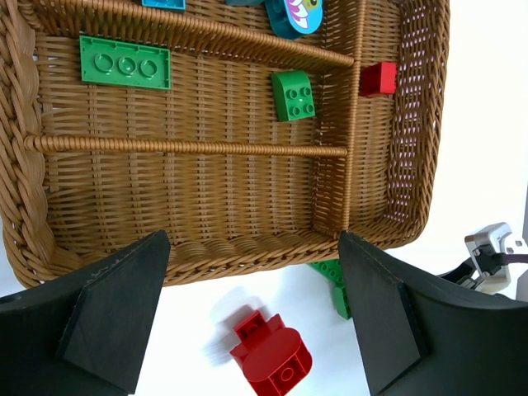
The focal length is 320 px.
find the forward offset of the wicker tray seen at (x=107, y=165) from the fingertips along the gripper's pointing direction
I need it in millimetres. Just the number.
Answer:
107
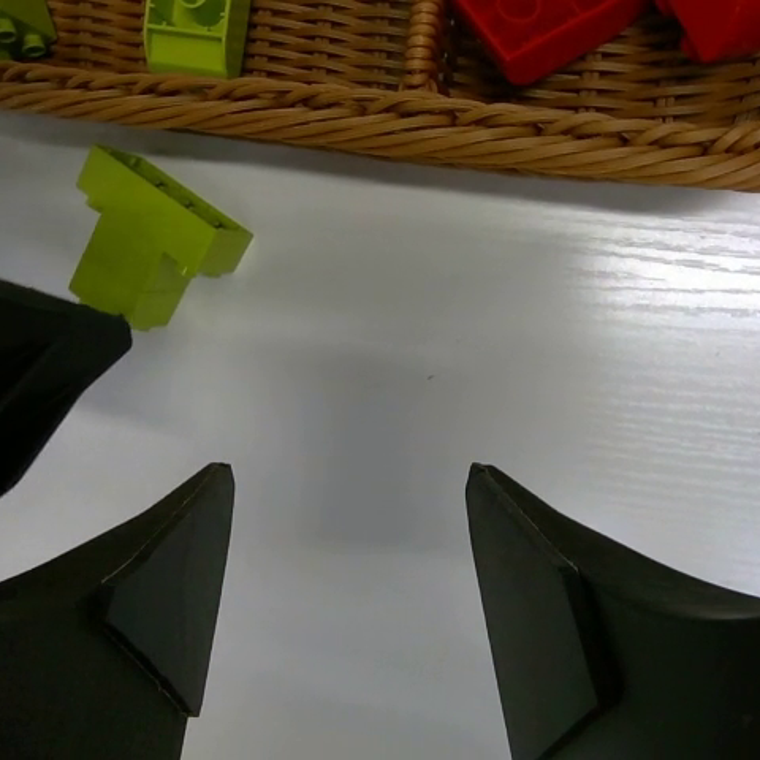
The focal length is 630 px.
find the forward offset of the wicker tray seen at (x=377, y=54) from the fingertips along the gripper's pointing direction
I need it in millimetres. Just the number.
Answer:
163
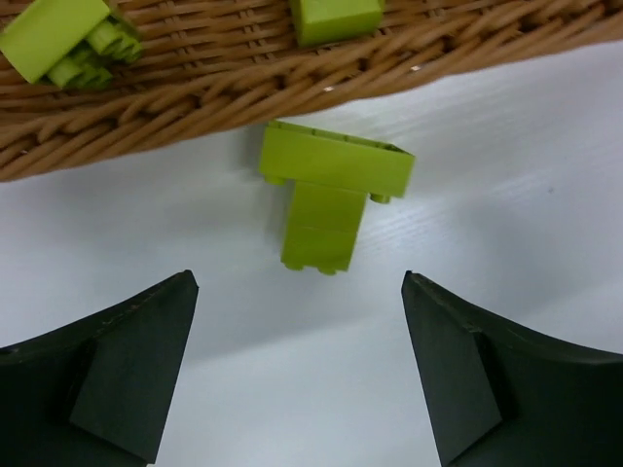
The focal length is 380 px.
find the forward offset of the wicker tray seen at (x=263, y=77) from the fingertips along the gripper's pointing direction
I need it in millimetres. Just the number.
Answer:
29
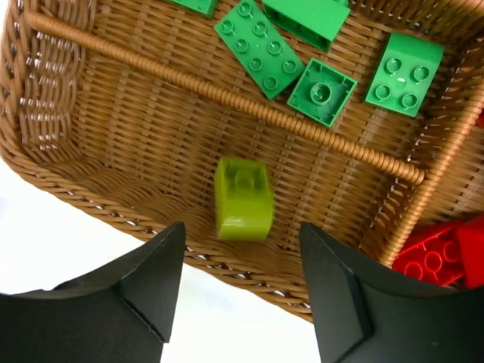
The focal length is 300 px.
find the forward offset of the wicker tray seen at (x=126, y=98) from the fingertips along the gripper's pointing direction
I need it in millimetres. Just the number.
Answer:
126
